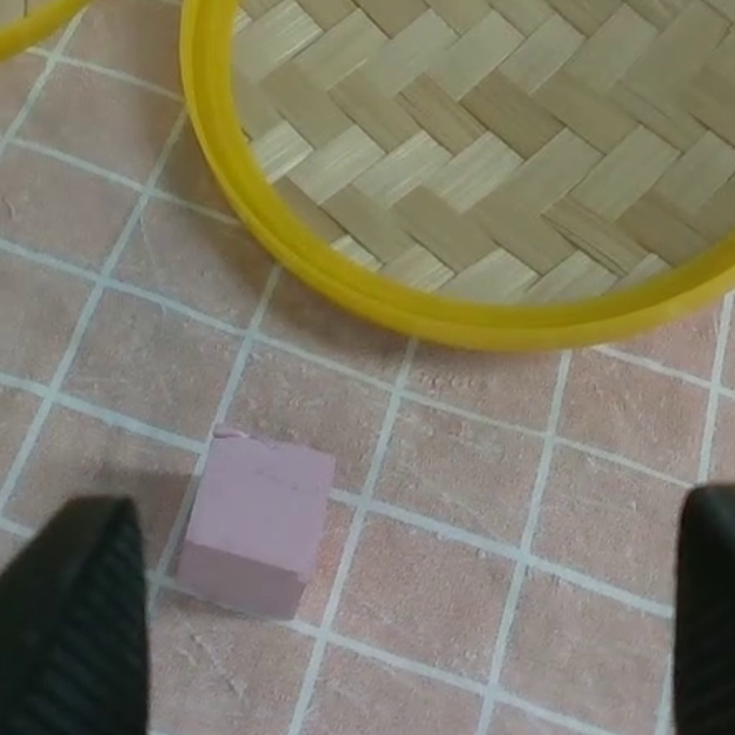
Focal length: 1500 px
1. If both were moved onto an empty tray, which would take up more of its surface, the small pink cube seen at (252,540) or the shallow yellow-rimmed tray seen at (532,15)?
the shallow yellow-rimmed tray
2. Would a photo of the shallow yellow-rimmed tray seen at (532,15) taken from the same distance as one of the small pink cube seen at (252,540) show it larger?
yes
3. After a pan to centre the shallow yellow-rimmed tray seen at (532,15) that stops halfway, on which side of centre does the shallow yellow-rimmed tray seen at (532,15) remain, right or left?
right
